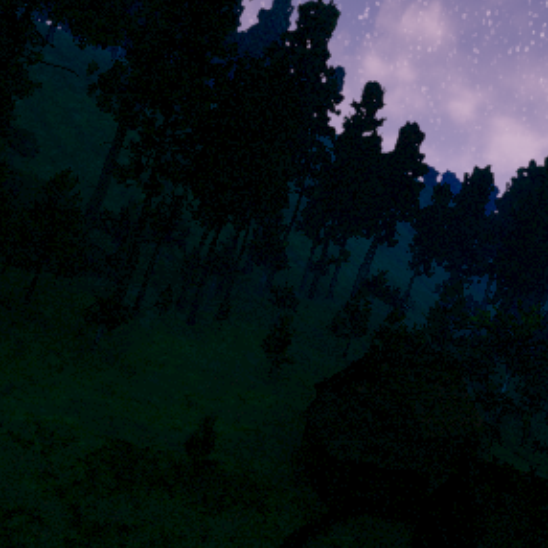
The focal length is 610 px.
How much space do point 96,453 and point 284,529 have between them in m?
11.0

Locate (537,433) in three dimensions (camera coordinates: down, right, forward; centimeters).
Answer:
(1837, 3142, 7570)

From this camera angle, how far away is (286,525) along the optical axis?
34208mm

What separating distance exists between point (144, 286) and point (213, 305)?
17258 millimetres

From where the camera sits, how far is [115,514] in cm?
3064

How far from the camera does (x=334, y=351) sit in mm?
78492

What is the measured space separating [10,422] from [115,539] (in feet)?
36.7

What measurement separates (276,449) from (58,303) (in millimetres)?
23450

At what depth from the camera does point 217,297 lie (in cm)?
8100

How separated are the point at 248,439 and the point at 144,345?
637 inches

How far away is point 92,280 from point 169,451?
107 feet

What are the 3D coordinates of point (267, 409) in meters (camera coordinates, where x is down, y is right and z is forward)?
(10.16, -0.40, 50.16)

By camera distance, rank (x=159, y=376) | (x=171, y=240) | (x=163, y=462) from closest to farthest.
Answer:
(x=163, y=462) < (x=159, y=376) < (x=171, y=240)

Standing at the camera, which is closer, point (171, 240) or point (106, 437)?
point (106, 437)

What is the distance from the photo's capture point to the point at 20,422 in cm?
3626

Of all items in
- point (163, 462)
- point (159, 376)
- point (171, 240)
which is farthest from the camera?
point (171, 240)

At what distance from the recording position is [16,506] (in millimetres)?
28786

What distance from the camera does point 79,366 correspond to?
4752 cm

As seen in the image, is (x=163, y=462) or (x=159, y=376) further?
(x=159, y=376)

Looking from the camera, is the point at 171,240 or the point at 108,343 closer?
the point at 108,343

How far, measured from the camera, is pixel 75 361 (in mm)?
47918

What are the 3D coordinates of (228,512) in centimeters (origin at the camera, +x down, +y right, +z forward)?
(1193, -222, 3384)

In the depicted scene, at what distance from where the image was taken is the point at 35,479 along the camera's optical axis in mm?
31401
